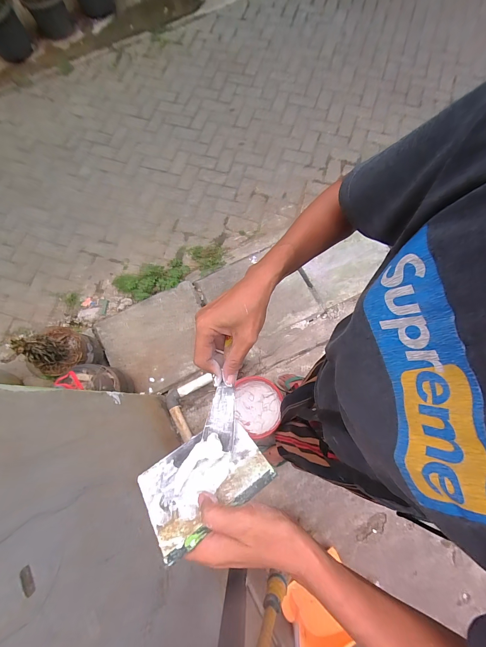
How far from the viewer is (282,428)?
1.162 metres

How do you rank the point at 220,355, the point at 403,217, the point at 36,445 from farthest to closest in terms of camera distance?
1. the point at 36,445
2. the point at 220,355
3. the point at 403,217

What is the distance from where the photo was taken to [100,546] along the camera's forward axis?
1.664 ft

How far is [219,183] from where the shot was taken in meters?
1.741

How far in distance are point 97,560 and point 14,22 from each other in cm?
287.9

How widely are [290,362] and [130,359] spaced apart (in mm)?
781

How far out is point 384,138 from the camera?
1.770 meters

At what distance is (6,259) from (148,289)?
92.7cm

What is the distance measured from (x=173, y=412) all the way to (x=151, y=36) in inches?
97.40

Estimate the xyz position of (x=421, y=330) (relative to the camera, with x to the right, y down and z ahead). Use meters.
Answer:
(0.145, 0.005, 0.225)

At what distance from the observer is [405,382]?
24.3 centimetres

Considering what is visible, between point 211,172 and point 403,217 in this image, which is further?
point 211,172

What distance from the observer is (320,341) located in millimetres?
1419

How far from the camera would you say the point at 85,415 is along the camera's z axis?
688 millimetres

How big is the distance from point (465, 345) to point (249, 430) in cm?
110.4

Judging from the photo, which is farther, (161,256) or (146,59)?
(146,59)

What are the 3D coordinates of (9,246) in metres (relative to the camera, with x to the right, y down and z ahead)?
(-1.387, -0.458, 1.646)

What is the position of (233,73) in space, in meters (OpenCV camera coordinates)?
(-0.061, -1.675, 1.859)

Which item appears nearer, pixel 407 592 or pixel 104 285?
pixel 407 592

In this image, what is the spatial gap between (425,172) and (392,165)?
0.045m

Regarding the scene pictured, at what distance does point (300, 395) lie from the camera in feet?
2.304

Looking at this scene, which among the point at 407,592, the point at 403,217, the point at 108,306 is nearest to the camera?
the point at 403,217

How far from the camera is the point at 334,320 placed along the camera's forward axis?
4.762ft
